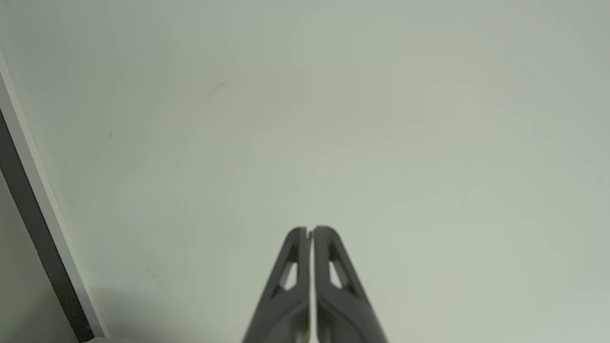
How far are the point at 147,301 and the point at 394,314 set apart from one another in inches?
19.87

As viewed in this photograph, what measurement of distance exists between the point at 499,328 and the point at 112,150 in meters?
0.81

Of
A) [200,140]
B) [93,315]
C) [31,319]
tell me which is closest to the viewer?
[200,140]

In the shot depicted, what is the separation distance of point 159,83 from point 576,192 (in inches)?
26.69

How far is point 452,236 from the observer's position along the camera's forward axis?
0.68 m

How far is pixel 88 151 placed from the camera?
61.1cm

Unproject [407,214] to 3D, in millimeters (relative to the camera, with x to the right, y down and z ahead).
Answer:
(176, 75, 659)

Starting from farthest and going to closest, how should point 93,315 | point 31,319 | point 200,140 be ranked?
point 93,315
point 31,319
point 200,140

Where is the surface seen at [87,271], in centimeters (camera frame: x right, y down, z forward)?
(-42.2, 19.4, 72.3)

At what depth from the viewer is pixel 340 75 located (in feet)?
1.83

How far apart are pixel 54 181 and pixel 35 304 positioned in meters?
0.25

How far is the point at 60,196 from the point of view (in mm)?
648

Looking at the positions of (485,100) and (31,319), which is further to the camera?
(31,319)

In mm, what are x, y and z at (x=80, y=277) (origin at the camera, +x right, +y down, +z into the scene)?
(-436, 204, 719)

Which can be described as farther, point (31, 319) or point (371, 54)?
point (31, 319)

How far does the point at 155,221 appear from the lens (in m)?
0.67

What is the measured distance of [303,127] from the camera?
0.59 m

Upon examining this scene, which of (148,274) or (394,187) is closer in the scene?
(394,187)

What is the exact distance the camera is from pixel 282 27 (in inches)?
20.88

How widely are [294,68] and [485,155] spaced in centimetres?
32.4

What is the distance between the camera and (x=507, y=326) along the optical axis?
0.77 m

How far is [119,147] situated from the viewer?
23.87 inches

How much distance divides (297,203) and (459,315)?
41.8 cm
